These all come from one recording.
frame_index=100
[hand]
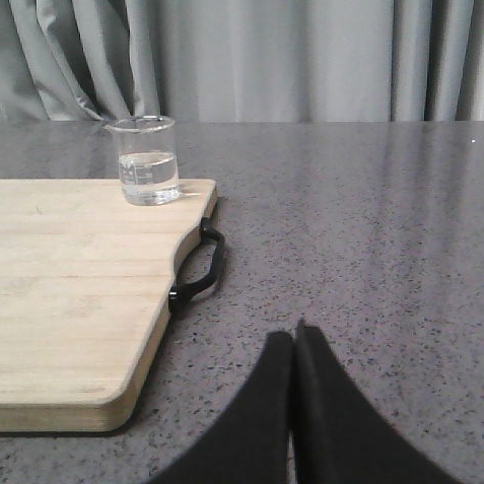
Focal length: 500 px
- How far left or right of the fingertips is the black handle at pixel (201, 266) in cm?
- 6.4 centimetres to the left.
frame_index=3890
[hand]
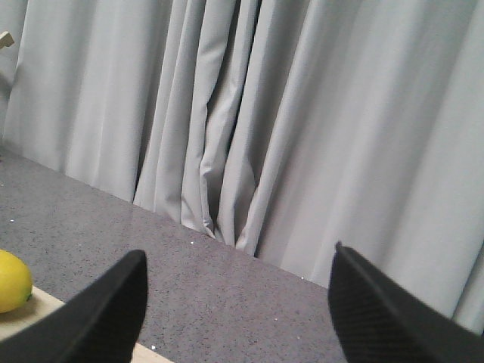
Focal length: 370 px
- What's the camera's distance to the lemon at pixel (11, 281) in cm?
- 38.6 centimetres.
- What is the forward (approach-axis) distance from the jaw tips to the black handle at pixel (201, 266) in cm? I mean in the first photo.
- 20.9 centimetres.
